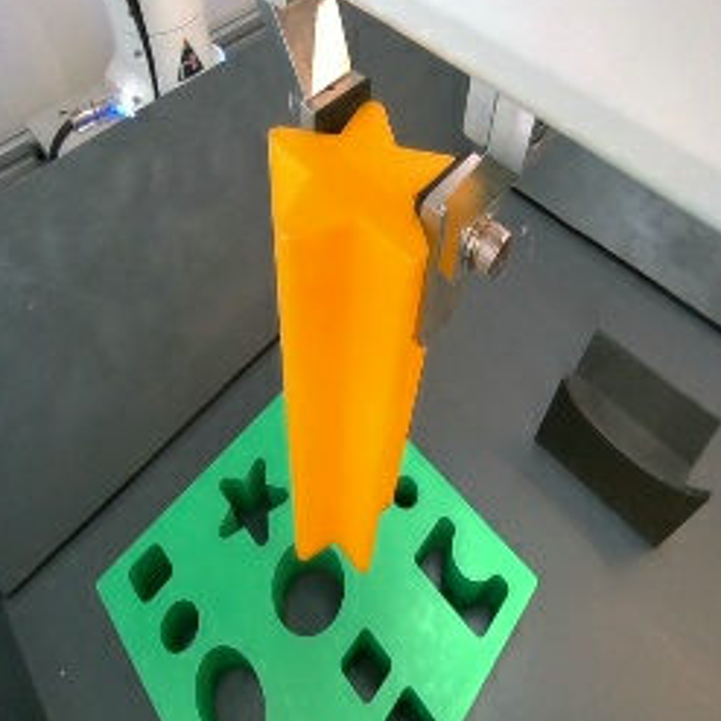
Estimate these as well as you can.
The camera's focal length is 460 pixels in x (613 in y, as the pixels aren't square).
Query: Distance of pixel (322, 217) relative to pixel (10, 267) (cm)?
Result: It's about 36.0cm.
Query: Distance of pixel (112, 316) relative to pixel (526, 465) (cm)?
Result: It's about 39.0cm.
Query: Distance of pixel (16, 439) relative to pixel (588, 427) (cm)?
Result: It's about 46.8cm.
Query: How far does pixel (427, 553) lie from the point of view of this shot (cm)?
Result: Looks like 37.6cm.
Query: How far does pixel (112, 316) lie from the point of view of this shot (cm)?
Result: Roughly 39.9cm.
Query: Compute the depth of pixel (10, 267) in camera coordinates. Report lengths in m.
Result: About 0.353m from the camera.
